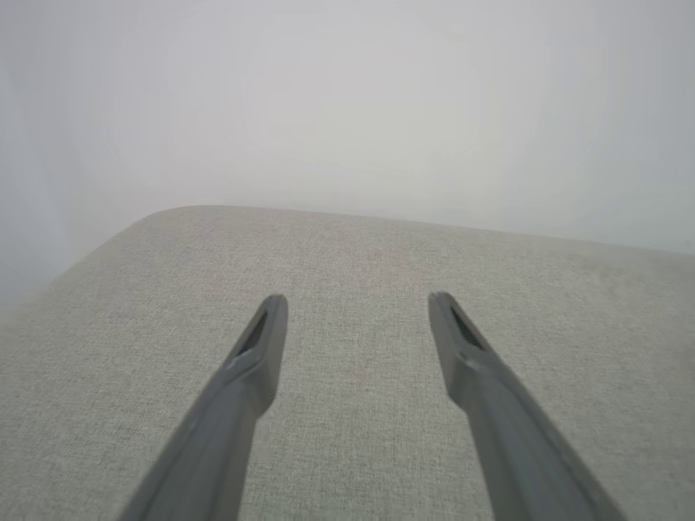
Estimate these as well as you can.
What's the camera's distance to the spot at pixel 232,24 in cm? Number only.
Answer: 52.5
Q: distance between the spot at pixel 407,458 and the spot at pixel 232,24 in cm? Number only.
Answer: 60.3
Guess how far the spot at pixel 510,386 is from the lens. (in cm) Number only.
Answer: 7.1
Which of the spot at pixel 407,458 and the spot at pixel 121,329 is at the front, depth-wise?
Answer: spot at pixel 407,458
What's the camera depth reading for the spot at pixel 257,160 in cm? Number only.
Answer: 63.1
